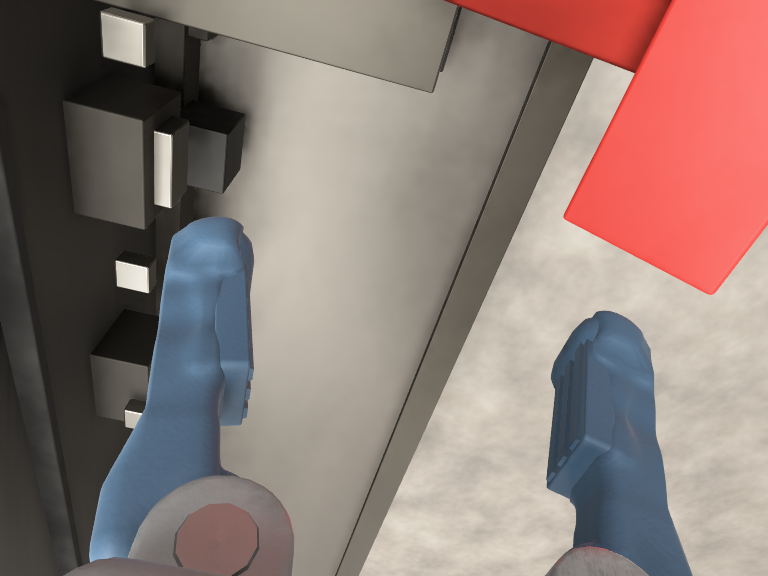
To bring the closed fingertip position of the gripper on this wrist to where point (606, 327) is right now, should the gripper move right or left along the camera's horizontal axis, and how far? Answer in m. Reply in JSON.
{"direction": "right", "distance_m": 0.041}

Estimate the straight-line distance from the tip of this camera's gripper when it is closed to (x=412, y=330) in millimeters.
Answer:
676

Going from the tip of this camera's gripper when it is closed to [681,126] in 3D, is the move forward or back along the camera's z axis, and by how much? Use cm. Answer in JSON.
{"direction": "forward", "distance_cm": 8.1}

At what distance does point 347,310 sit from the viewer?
30.71 inches

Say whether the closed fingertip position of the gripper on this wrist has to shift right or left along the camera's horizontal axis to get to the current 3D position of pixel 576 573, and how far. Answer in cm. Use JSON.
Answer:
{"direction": "right", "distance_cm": 1.8}

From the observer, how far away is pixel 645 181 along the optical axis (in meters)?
0.218

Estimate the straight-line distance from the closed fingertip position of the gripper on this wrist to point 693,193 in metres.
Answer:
0.150

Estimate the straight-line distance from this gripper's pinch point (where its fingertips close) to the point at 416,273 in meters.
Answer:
0.614

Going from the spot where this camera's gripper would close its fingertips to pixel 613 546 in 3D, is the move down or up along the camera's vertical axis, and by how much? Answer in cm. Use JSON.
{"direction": "down", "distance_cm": 3.4}

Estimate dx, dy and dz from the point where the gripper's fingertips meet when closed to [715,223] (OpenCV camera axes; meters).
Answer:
(0.124, -0.029, 0.085)

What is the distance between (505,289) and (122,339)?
132.1 cm

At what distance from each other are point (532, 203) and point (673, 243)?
136.7cm

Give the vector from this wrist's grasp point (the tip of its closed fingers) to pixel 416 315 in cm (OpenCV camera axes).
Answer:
(4.1, 3.7, 65.5)

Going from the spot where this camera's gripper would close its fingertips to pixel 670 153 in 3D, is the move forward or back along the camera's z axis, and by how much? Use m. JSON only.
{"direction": "forward", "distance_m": 0.086}

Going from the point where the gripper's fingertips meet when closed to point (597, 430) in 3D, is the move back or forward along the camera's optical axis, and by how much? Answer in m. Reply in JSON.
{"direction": "back", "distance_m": 0.031}

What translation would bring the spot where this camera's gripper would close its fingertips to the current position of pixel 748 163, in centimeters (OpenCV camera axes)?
(12.8, -4.9, 7.2)

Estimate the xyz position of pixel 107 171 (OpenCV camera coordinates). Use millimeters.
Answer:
(-225, -95, 431)

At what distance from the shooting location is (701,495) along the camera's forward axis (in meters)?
2.276

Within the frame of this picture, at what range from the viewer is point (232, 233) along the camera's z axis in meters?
0.105

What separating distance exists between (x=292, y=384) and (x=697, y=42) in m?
0.775
